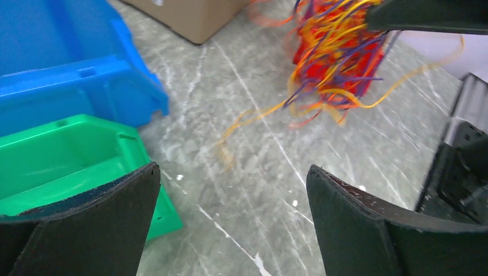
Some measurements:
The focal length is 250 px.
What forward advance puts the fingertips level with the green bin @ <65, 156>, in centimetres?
Roughly 5.1 centimetres
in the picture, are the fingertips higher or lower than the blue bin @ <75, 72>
Lower
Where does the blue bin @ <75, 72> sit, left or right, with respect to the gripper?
Left
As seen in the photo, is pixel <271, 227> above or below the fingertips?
Below
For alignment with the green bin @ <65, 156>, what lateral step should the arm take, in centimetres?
Left by 16.2 centimetres
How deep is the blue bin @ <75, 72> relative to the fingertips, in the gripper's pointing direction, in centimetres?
Roughly 8.3 centimetres
